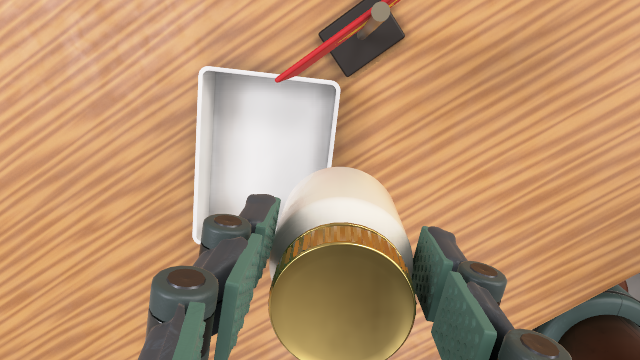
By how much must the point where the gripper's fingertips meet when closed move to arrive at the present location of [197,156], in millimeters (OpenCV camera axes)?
(-215, -69, 579)

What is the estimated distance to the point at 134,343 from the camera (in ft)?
3.094

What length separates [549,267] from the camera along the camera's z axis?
0.854 m

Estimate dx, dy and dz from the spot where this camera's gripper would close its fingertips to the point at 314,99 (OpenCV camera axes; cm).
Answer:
(-2.0, -17.2, 62.0)

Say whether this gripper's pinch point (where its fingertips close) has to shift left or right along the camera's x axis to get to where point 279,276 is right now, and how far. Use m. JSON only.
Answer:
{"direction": "left", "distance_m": 0.024}

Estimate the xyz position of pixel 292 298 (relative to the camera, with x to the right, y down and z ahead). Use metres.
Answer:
(-0.009, 0.040, 0.152)

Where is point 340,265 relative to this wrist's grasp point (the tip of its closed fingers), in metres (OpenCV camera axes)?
(-0.003, -0.002, -0.020)

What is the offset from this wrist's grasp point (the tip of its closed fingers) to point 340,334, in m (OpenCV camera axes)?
(-0.003, 0.024, -0.013)

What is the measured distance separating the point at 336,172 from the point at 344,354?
87 mm

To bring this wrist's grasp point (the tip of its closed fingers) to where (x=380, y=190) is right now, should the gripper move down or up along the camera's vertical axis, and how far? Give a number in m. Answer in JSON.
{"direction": "up", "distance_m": 0.025}

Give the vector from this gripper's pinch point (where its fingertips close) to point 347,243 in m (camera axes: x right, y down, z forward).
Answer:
(-0.001, -0.009, -0.021)

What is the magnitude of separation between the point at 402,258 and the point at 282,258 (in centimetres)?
4.3

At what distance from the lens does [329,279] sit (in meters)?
0.149

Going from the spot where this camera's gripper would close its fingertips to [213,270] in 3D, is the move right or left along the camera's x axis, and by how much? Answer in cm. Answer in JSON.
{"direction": "left", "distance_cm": 3.9}

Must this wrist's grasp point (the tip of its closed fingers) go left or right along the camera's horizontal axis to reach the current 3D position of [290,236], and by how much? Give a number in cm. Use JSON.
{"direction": "left", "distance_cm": 2.2}

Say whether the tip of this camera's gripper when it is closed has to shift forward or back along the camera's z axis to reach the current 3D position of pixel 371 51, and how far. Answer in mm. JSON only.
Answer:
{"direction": "forward", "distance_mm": 585}

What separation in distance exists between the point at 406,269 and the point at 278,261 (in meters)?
0.050

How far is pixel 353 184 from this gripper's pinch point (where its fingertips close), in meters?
0.041

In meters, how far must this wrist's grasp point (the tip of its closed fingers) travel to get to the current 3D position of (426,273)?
0.031

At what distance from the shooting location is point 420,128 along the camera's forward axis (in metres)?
0.796
